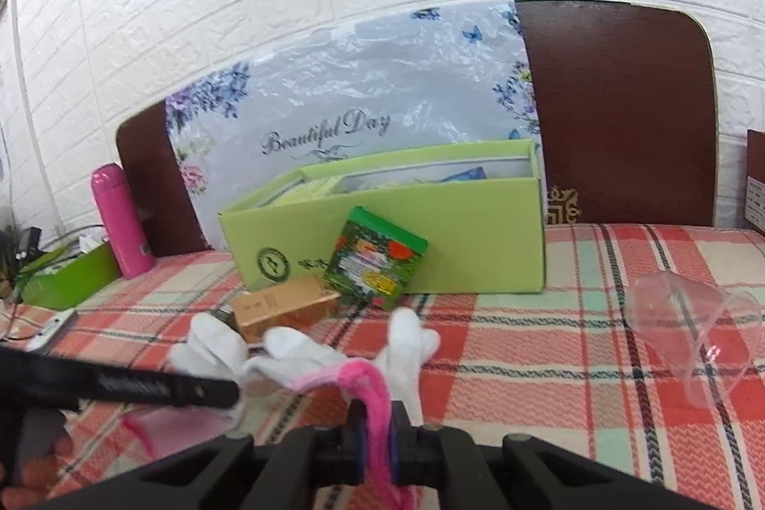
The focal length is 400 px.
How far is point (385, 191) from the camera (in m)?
0.272
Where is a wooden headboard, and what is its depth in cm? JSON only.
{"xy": [624, 84], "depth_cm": 28.6}
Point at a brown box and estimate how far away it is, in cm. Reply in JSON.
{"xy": [299, 304], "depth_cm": 29.6}
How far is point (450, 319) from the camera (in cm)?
27.9
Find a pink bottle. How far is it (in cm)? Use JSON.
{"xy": [111, 196], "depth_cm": 51.7}
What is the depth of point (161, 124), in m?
0.488
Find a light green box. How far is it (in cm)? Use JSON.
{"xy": [481, 229], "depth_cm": 26.4}
